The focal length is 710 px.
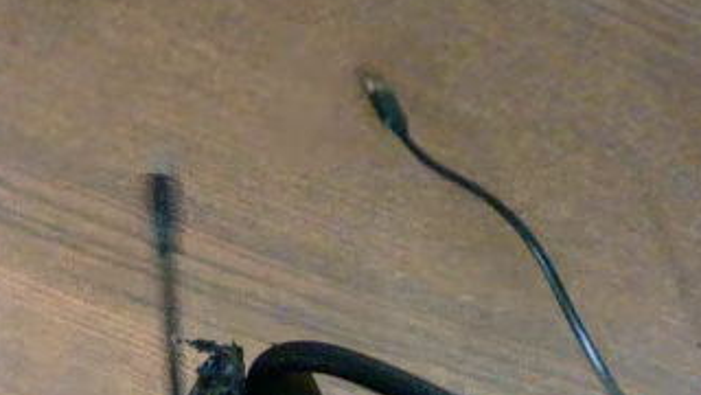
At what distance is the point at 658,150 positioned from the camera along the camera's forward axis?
0.988 ft

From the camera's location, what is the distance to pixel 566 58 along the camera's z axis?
0.29 meters

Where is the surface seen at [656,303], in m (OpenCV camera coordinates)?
(0.121, 0.042, 0.303)

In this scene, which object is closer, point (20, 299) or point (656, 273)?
point (20, 299)

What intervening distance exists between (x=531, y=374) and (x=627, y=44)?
13.7cm

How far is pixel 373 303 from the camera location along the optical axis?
0.28 meters

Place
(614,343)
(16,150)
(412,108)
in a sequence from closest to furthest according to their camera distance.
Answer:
(16,150)
(412,108)
(614,343)

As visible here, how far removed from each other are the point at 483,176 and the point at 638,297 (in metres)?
0.08

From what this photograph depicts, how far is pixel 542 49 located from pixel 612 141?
47mm

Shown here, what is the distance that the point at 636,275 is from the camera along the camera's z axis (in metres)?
0.30

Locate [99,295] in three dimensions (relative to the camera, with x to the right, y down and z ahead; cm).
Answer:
(-9.2, 3.6, 25.6)

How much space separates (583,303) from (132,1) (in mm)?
211

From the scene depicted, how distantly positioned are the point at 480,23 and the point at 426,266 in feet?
0.32

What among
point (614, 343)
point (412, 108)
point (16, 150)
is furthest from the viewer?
point (614, 343)

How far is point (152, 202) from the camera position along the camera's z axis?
0.26 meters

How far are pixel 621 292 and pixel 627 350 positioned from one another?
0.074 feet

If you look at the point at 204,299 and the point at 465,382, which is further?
the point at 465,382

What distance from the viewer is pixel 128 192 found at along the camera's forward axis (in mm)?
256

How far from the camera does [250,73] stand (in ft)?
0.87

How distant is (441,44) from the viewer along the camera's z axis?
0.920ft

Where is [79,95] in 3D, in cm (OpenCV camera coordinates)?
(-10.0, -3.7, 25.1)

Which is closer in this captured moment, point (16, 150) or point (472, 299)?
point (16, 150)

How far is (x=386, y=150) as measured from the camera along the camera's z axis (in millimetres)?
277
